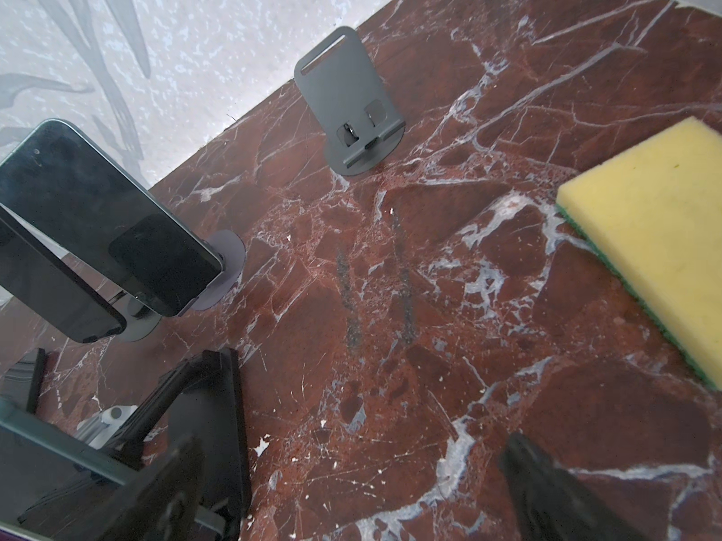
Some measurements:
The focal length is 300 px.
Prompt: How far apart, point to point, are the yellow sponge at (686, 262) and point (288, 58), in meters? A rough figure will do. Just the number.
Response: 0.47

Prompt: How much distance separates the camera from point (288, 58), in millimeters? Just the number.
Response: 432

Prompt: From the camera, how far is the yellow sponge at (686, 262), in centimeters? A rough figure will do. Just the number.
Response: 15

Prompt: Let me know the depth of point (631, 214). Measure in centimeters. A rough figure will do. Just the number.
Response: 17

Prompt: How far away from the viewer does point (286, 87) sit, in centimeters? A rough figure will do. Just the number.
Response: 41

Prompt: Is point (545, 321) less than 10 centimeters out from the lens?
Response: No.

